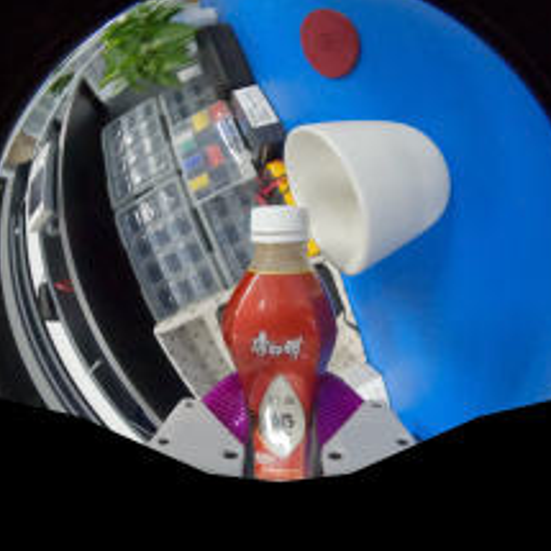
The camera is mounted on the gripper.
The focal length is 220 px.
If I'm looking through this camera, how far away is the surface at x=219, y=216? Reply in plain English.
In this image, the depth of the surface at x=219, y=216 is roughly 44.2 cm.
how far apart the surface at x=439, y=160 and the surface at x=454, y=249
Reply in plain English.
The actual distance between the surface at x=439, y=160 and the surface at x=454, y=249 is close to 6.6 cm.
How far away does the white cup sit from the point where this was shot? Reply in plain English. Write "n/a" for anything that's not in the picture.
Seen from the camera, the white cup lies at a depth of 7.7 cm.
